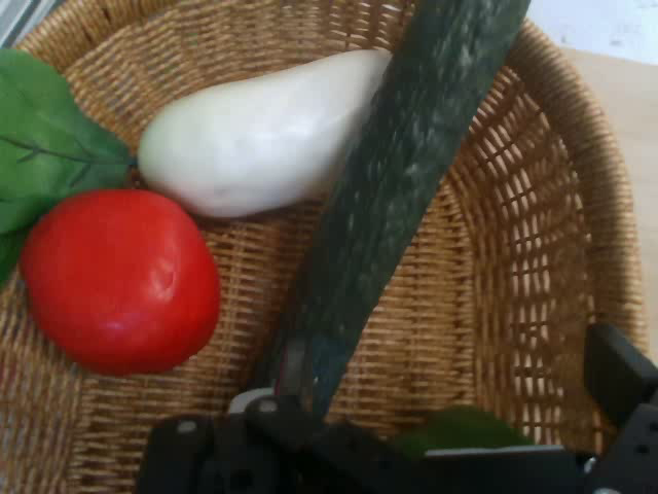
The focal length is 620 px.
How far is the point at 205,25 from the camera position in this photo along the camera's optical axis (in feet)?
0.962

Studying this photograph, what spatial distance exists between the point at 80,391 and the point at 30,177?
93 millimetres

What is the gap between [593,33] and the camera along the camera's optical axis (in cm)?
33.9

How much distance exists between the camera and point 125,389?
272 mm

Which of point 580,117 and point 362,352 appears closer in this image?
point 580,117

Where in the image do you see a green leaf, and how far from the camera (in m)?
[46, 133], 0.249 m

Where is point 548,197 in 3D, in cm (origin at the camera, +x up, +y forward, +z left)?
(2.1, 26.3, -9.2)

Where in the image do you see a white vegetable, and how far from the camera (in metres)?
(257, 143), 0.246 metres

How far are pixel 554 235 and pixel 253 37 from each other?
167 millimetres

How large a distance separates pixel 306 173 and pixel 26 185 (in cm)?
10.9

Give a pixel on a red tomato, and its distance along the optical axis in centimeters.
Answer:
(118, 278), 22.3 centimeters

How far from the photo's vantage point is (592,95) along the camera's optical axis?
24.5cm

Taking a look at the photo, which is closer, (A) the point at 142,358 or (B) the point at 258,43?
(A) the point at 142,358

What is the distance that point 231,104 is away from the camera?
24.9 centimetres

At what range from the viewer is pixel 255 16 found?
0.297 m

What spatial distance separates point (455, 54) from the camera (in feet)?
0.735

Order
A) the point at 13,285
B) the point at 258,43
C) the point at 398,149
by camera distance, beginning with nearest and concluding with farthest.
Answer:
the point at 398,149, the point at 13,285, the point at 258,43

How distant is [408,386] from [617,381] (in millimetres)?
129

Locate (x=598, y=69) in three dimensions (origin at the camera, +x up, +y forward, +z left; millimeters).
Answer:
(93, 330, -141)

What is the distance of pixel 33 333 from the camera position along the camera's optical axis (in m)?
0.265
